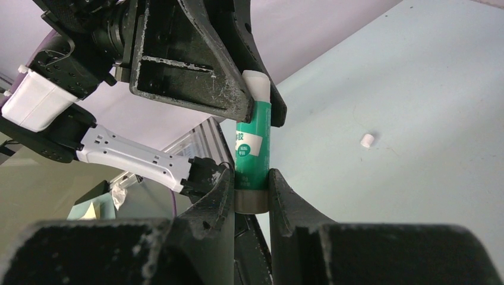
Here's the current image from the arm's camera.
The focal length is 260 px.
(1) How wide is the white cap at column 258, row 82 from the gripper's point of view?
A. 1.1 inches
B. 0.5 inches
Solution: B. 0.5 inches
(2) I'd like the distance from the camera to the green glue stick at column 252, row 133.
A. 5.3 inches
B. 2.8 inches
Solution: A. 5.3 inches
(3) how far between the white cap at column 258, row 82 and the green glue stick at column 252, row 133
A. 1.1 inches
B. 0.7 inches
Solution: A. 1.1 inches
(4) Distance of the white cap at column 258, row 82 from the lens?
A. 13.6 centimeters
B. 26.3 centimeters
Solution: A. 13.6 centimeters
